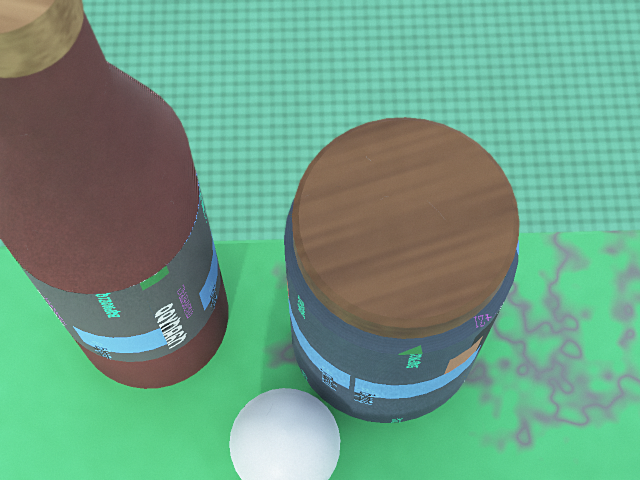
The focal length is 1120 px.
Operator: Work out which of the ball near (285, 438) and the jar near (397, 265) is closer to the camera. Reply in plain English.
Robot: Should be the jar.
Operator: Estimate the camera's range to pixel (527, 459). Reply in plain English.
Robot: It's roughly 42.1 cm from the lens.
Operator: Farther one, pixel (321, 267) or pixel (286, 357)? Reply in plain English.
Robot: The more distant is pixel (286, 357).
Operator: The jar near (397, 265) from pixel (527, 459), distance? Reply in plain English.
Robot: Close to 13.8 cm.
Operator: Work out which of pixel (45, 116) and pixel (196, 249) is closer to the camera. Reply in plain English.
Robot: Pixel (45, 116) is in front.
Operator: Is the camera more than 60 cm away from pixel (446, 397)?
Robot: No.
